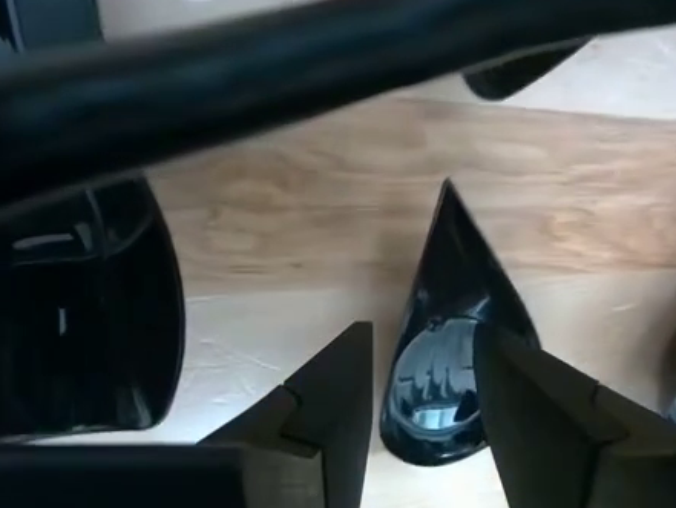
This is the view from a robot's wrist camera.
depth reading for point (330,281):
12.2 cm
depth reading for point (655,183):
13.5 cm
depth reading for the teardrop plate at (443,356):
12.5 cm
depth reading for point (22,361):
9.6 cm
depth reading for point (32,243):
9.1 cm
